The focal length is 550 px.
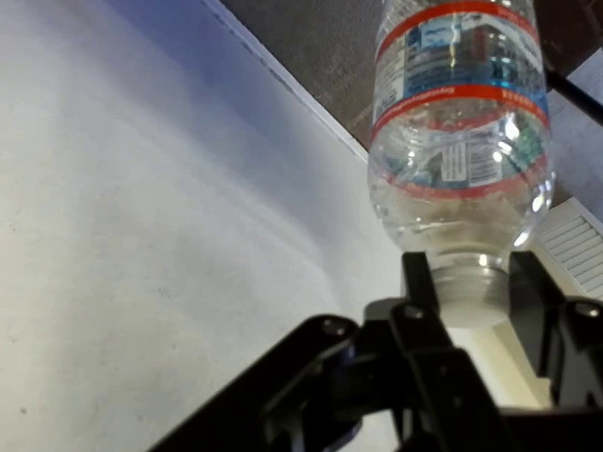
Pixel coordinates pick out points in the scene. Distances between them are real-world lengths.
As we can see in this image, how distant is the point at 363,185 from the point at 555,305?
108.1 centimetres

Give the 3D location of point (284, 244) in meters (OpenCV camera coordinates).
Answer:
(-0.017, 0.019, 0.571)

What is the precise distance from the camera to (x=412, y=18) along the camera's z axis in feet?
0.635

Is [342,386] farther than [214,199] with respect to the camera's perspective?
No

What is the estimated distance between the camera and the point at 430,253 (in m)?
0.168

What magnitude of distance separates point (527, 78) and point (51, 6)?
0.480 metres

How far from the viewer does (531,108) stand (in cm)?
16.9

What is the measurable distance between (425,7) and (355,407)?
14.2 cm

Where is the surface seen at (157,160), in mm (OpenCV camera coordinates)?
(-119, -55, 476)

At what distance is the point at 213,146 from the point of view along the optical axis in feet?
1.985

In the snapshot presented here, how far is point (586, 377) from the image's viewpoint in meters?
0.098

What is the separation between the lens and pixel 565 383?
118 mm

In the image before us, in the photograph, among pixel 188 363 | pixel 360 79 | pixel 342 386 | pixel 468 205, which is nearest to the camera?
pixel 342 386

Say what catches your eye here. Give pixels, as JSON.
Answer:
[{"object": "clear water bottle", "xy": [462, 91]}]

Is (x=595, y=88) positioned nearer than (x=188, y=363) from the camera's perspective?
No

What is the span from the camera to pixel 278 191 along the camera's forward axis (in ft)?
2.231

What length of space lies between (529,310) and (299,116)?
103.5 cm

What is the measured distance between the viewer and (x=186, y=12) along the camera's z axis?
0.952 metres
